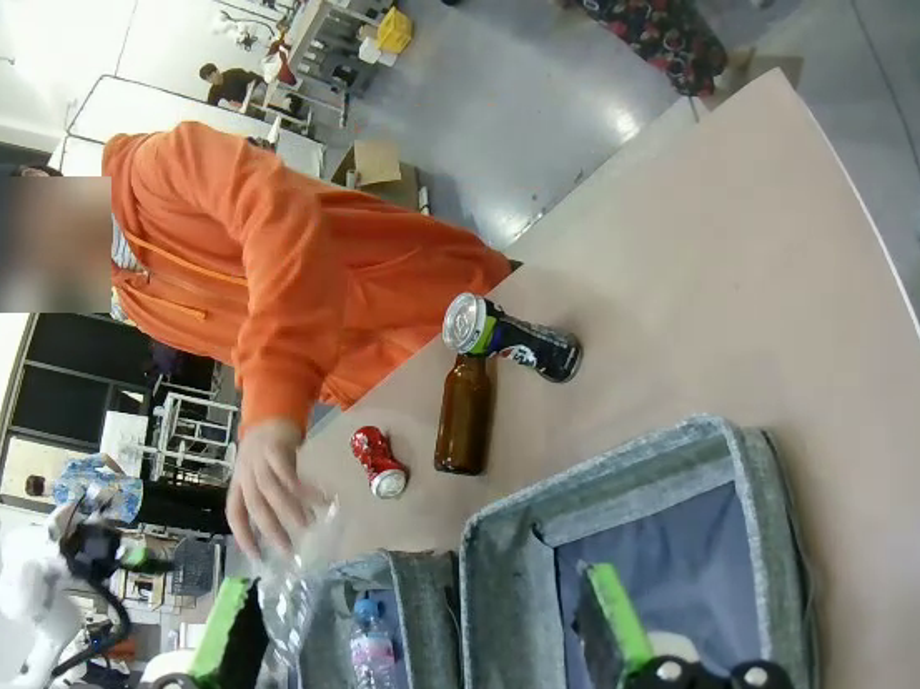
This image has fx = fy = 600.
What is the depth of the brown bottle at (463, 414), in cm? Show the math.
Physical size ≈ 5.5 cm
Edge pixels: (441, 411), (489, 418)
Size in the image = √((489 - 441)² + (418 - 411)²) = 49 px
Distance from the camera = focal length × physical size / size in the image = 600 × 5.5 / 49 = 67.3 cm
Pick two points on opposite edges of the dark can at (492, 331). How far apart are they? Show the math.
Physical size ≈ 13.6 cm
Edge pixels: (446, 317), (579, 357)
Size in the image = √((579 - 446)² + (357 - 317)²) = 139 px
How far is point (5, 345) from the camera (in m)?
5.147
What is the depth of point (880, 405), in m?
0.301
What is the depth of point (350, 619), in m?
0.804
